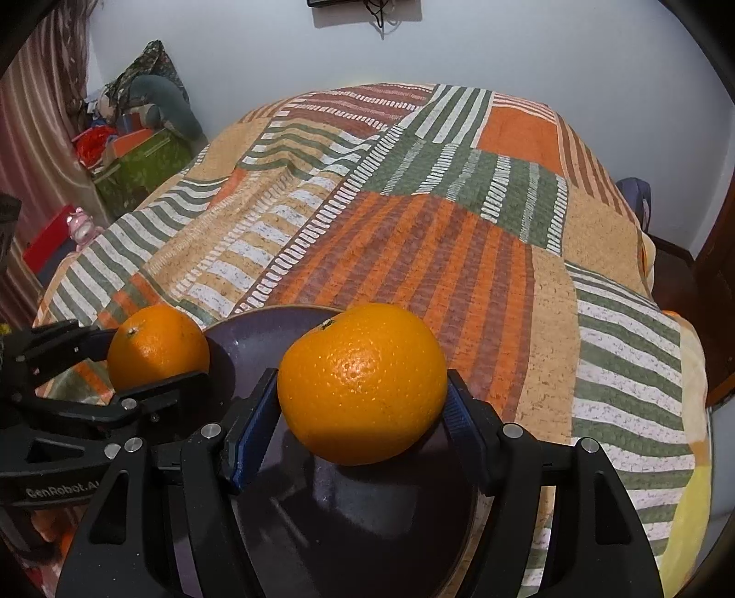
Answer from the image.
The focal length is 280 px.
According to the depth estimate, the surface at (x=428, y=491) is ninety-nine millimetres from the camera.
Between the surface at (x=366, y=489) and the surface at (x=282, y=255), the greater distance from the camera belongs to the surface at (x=282, y=255).
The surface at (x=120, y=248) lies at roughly two hundred fifty-two millimetres from the camera.
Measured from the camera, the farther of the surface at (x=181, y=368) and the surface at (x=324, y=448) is the surface at (x=181, y=368).
